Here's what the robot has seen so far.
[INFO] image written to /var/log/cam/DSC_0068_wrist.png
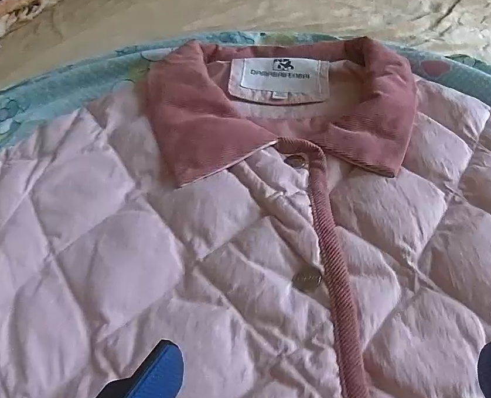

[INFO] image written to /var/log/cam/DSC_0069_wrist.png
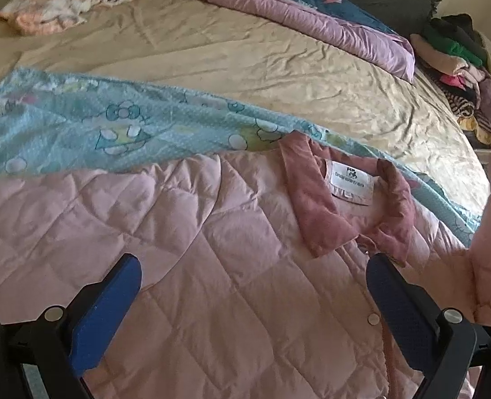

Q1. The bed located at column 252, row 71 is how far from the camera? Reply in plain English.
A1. Close to 57.4 centimeters.

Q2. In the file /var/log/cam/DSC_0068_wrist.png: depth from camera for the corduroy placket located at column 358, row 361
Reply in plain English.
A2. It's 15.1 centimeters away.

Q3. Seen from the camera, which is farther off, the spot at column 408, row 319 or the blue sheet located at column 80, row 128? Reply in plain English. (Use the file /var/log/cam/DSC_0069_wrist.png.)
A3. The farther one is the blue sheet located at column 80, row 128.

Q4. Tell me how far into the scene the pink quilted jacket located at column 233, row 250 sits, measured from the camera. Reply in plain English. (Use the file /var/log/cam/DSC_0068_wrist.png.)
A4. Its depth is about 20.6 centimeters.

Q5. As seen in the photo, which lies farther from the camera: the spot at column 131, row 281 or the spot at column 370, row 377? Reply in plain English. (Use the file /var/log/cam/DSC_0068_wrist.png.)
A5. The spot at column 131, row 281 is more distant.

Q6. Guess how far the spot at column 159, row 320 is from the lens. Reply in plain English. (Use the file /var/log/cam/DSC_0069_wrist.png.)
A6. Roughly 20.9 centimeters from the viewpoint.

